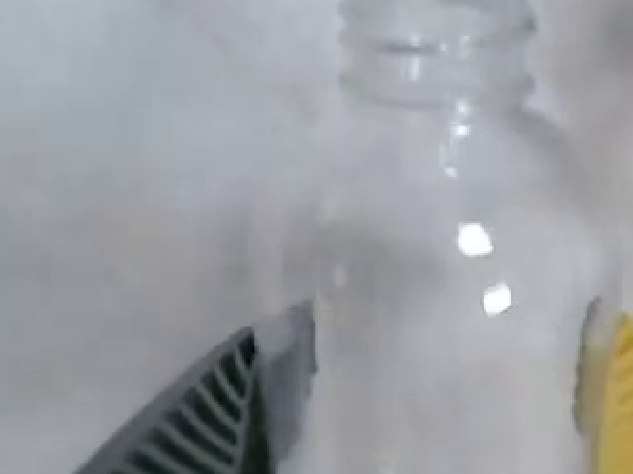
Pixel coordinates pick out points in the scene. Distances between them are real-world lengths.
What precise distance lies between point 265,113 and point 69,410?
6.9 cm

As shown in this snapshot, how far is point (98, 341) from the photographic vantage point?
16.8cm

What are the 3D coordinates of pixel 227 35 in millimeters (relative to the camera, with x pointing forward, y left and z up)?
(153, 16, 36)

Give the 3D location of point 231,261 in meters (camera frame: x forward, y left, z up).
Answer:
(0.161, 0.015, -0.005)

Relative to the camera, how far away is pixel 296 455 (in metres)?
0.132

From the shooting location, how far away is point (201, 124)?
15.7 centimetres

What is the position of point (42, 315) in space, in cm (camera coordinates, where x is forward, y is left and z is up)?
(16.9, 5.1, -1.5)

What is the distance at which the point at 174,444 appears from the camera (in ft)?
0.407

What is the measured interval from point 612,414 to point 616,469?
0.011 meters

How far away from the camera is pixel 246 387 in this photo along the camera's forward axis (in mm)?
138

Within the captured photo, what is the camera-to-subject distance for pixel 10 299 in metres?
0.170

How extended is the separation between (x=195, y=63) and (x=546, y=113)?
62 millimetres

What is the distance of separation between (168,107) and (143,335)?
0.043 meters

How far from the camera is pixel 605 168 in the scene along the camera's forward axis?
0.143 metres

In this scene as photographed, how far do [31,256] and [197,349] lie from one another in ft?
0.117

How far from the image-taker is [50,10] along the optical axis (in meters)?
0.158

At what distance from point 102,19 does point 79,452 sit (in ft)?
0.268

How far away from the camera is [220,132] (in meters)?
0.157
